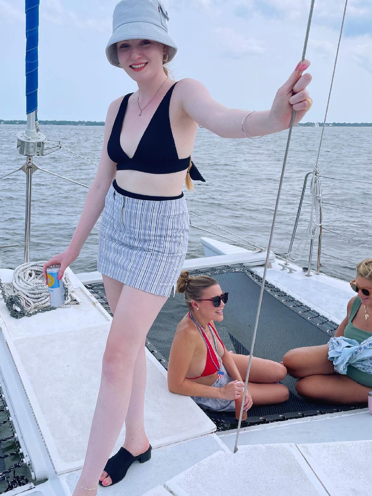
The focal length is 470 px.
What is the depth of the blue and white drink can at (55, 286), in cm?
246.5
